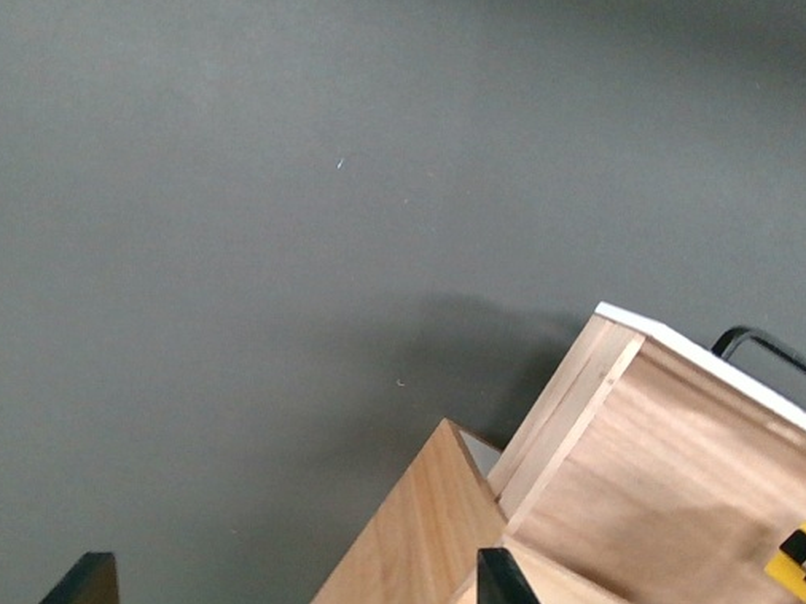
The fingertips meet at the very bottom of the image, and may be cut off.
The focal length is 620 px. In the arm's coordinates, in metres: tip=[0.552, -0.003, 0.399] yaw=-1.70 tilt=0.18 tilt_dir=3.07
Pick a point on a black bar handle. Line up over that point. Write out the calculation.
Black bar handle: pixel (736, 335)
Spot straight below the gripper: (322, 305)
Gap right in the picture ≈ 0.288 m
Gap up in the picture ≈ 0.000 m
Picture right, in the arm's axes = (cos(yaw), sin(yaw)) = (cos(-1.70), sin(-1.70)) = (-0.129, -0.992)
Picture up, in the arm's axes = (-sin(yaw), cos(yaw)) = (0.992, -0.129)
Move = gap right × picture right + gap up × picture up = 0.288 × (-0.129, -0.992) + 0.000 × (0.992, -0.129) = (-0.037, -0.286) m
Goal = tip + move = (0.552, -0.003) + (-0.037, -0.286) = (0.515, -0.289) m
Length of the move = √((-0.037)² + (-0.286)²) = 0.288 m
Already lined up (within 0.02 m)? 0.288 ≥ 0.02, so no
